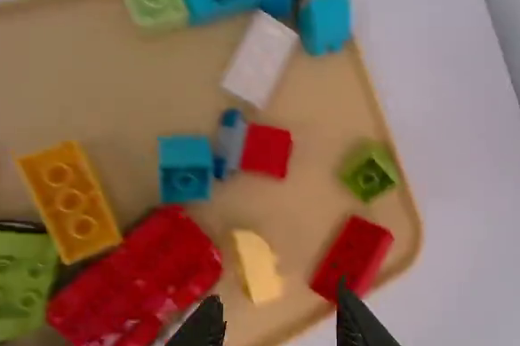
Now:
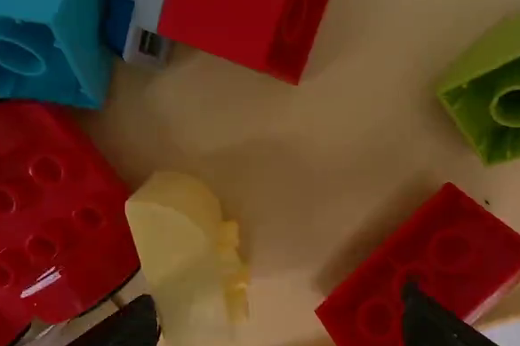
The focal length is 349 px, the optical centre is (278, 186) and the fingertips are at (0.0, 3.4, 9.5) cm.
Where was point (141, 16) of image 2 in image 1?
[230, 164]
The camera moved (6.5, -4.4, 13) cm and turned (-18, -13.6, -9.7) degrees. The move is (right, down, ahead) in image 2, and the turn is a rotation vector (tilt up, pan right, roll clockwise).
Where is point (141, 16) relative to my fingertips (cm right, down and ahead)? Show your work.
Same point in image 1: (230, 164)
Lens distortion: small
Without the rotation = (230, 164) rotated by (18, 13.6, 9.7) degrees = (328, 47)
Shift in x = 328 - 141 = 187 px
Pixels from centre = 328 - 278 = 50 px
Depth = (focal length * move right - pixels from centre * move ahead) / shift = (349 * 6.5 - 50 * 13) / 187 = (2268.5 - 650) / 187 = 1618.5 / 187 = 8.7 cm
Right of the camera = (x - centre x) * depth / focal length = (141 - 278) * 8.7 / 349 = -3.4 cm
Down from the camera = (y - centre y) * depth / focal length = (16 - 186) * 8.7 / 349 = -4.2 cm
Offset = (right, down, depth) - fingertips = (-3.4, -4.2, 8.7) - (0.0, 3.4, 9.5) = (-3.4, -7.6, -0.8) cm
Is that point where the fingertips would close? no
